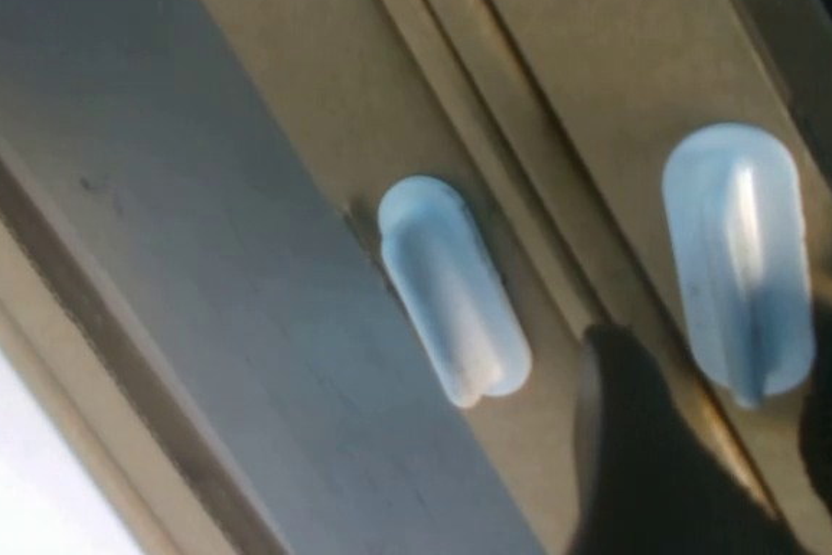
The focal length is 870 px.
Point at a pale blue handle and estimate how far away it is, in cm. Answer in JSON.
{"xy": [738, 252], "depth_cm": 10.8}
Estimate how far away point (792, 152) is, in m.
0.106
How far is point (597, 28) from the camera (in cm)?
10.8
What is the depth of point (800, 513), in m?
0.122
